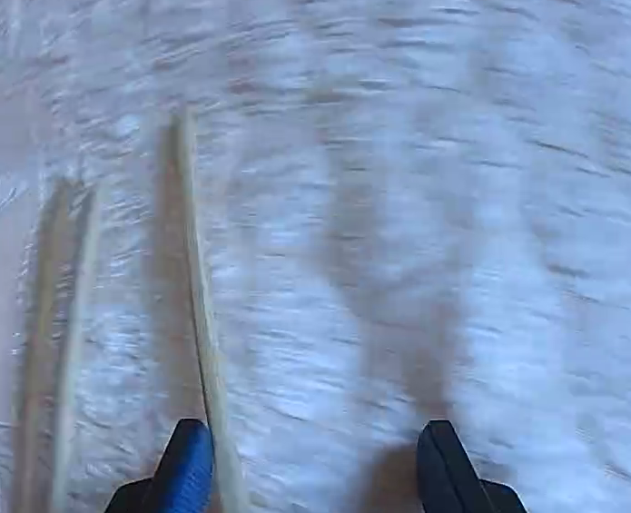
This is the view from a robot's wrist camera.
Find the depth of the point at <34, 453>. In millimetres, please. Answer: 143 millimetres
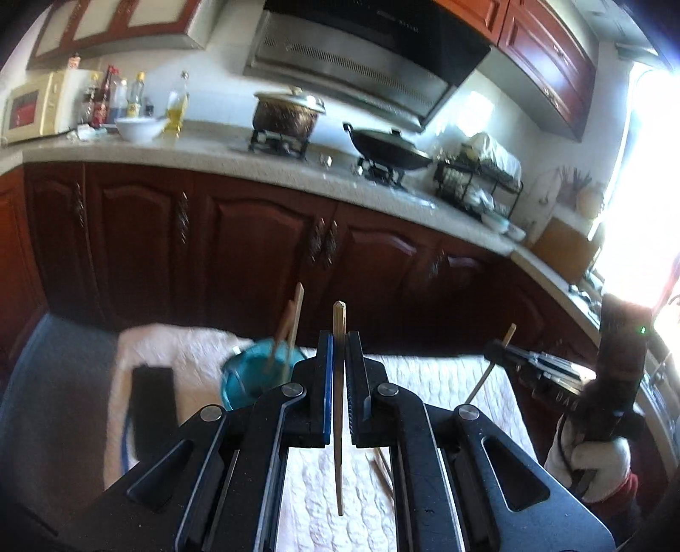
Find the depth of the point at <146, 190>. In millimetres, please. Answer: 556 millimetres
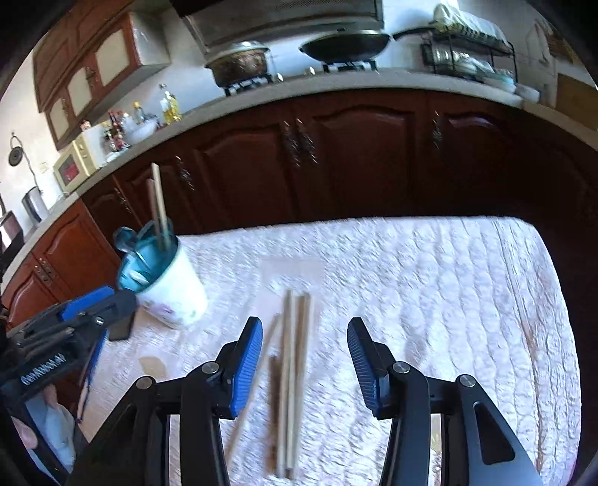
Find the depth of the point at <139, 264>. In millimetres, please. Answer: 303 millimetres
